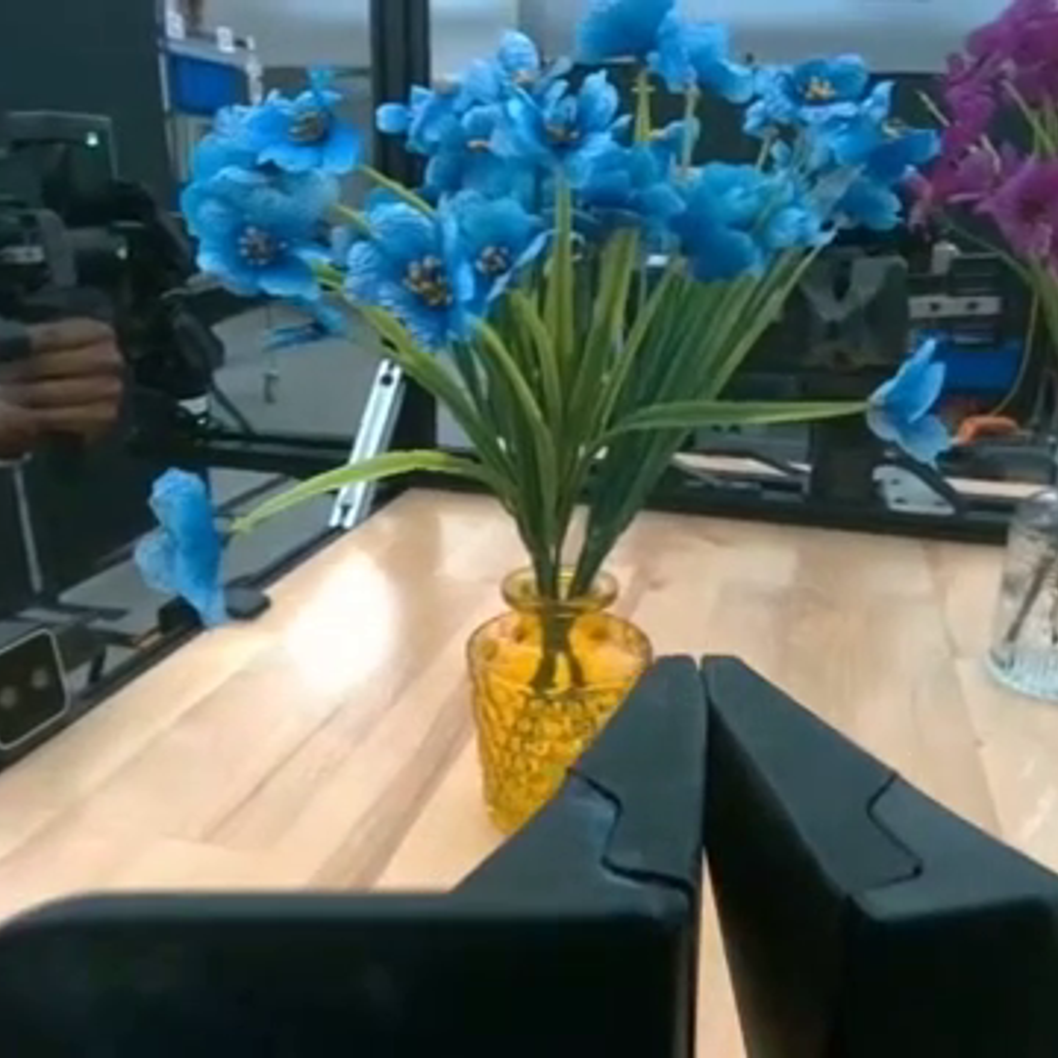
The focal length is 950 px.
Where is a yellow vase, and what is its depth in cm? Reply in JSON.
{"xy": [556, 656], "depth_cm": 35.5}
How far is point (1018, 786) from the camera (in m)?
0.420
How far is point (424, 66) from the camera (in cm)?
70.3
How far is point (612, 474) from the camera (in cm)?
34.6
